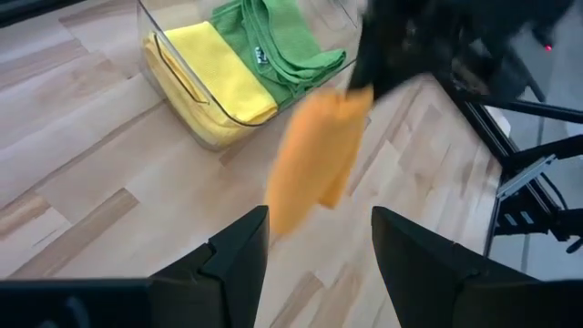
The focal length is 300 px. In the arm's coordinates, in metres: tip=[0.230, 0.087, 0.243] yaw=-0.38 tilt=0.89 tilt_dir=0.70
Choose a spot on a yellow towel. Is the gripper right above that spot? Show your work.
Yellow towel: pixel (223, 76)
Going straight down, the gripper lands at: (184, 267)
Offset right in the image ≈ 0.004 m
Offset up in the image ≈ 0.212 m
Image right, in the arm's axes = (cos(yaw), sin(yaw)) = (cos(-0.38), sin(-0.38)) = (0.929, -0.371)
Image up, in the arm's axes = (-sin(yaw), cos(yaw)) = (0.371, 0.929)
Move = offset right * image right + offset up * image up = 0.004 * (0.929, -0.371) + 0.212 * (0.371, 0.929) = (0.082, 0.195) m
Target = tip + move = (0.230, 0.087) + (0.082, 0.195) = (0.312, 0.282) m
Length of the move = sqrt(0.082^2 + 0.195^2) = 0.212 m
Lined up (within 0.02 m)? 0.212 >= 0.02, so no
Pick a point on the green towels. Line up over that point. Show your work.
Green towels: pixel (283, 46)
Going straight down, the gripper lands at: (184, 267)
Offset right in the image ≈ 0.073 m
Offset up in the image ≈ 0.278 m
Image right, in the arm's axes = (cos(yaw), sin(yaw)) = (cos(-0.38), sin(-0.38)) = (0.929, -0.371)
Image up, in the arm's axes = (-sin(yaw), cos(yaw)) = (0.371, 0.929)
Move = offset right * image right + offset up * image up = 0.073 * (0.929, -0.371) + 0.278 * (0.371, 0.929) = (0.171, 0.231) m
Target = tip + move = (0.230, 0.087) + (0.171, 0.231) = (0.401, 0.318) m
Length of the move = sqrt(0.171^2 + 0.231^2) = 0.287 m
Lined up before moving (within 0.02 m)? 0.287 >= 0.02, so no
